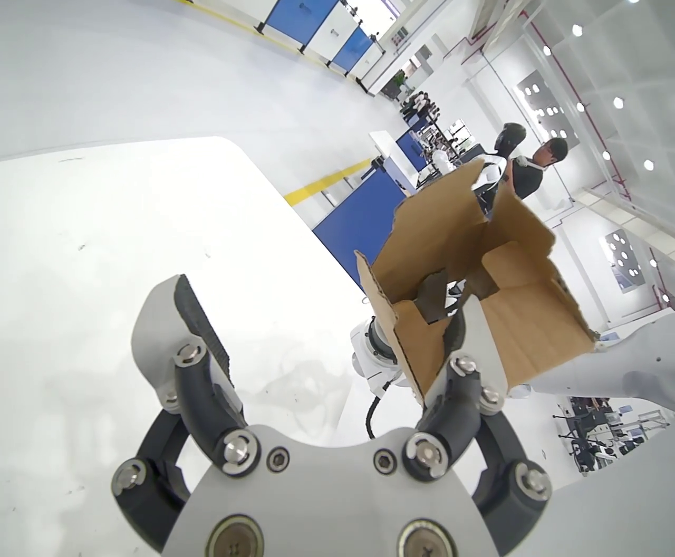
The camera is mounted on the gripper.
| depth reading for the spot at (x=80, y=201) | 0.3 m. |
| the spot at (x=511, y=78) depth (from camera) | 5.4 m. |
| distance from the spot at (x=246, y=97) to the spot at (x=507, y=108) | 6.5 m. |
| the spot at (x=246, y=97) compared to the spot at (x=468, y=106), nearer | The spot at (x=246, y=97). |
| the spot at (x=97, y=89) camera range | 1.2 m. |
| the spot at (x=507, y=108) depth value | 5.6 m. |
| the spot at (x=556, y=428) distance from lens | 4.4 m. |
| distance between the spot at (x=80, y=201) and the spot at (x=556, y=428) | 6.7 m. |
